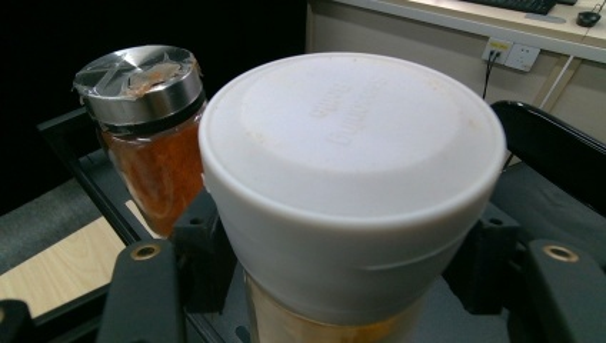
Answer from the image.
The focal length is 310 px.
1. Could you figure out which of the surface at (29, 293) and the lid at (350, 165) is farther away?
The more distant is the surface at (29, 293).
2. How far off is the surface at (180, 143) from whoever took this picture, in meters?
0.157 m, roughly.
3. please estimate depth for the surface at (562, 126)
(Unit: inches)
That's 24.3 in.
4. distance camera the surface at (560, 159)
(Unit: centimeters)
Depth: 65.5 cm.
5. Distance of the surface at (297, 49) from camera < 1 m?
no
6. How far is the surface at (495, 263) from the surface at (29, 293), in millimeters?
roughly 642 mm
